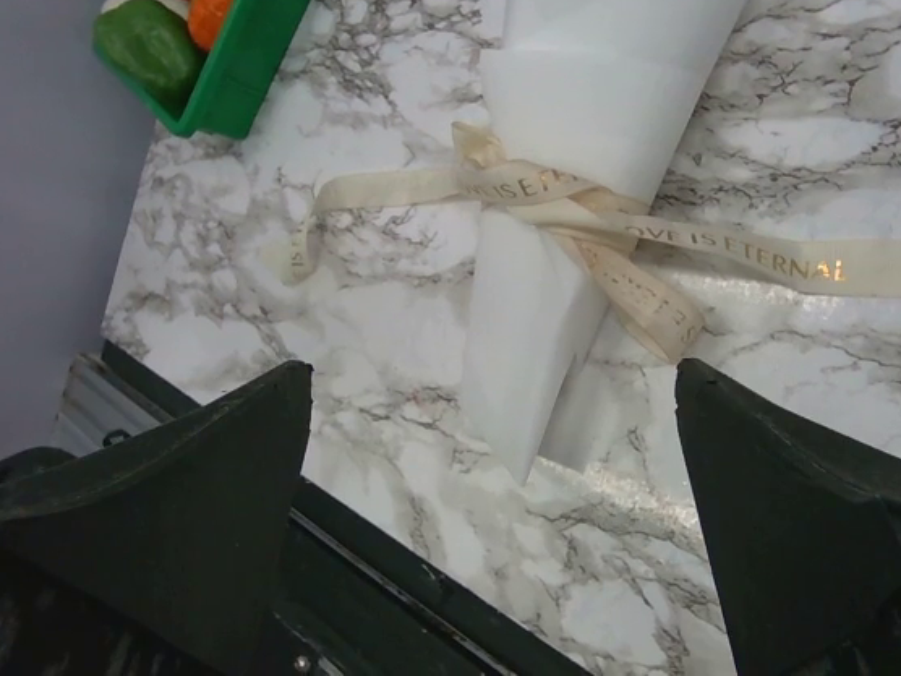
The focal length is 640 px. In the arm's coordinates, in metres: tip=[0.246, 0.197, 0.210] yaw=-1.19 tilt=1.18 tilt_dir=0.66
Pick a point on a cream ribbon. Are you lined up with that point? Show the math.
Cream ribbon: pixel (600, 226)
Spot straight below the gripper: (733, 402)
Error right in the image ~ -0.035 m
Error up in the image ~ 0.080 m
Image right, in the arm's axes = (cos(yaw), sin(yaw)) = (cos(-1.19), sin(-1.19)) = (0.372, -0.928)
Image up, in the arm's axes = (-sin(yaw), cos(yaw)) = (0.928, 0.372)
Move = error right * image right + error up * image up = -0.035 * (0.372, -0.928) + 0.080 * (0.928, 0.372) = (0.061, 0.062) m
Target = tip + move = (0.246, 0.197) + (0.061, 0.062) = (0.307, 0.259) m
Distance to move = sqrt(0.061**2 + 0.062**2) = 0.087 m
Lined up (within 0.02 m)? 0.087 >= 0.02, so no
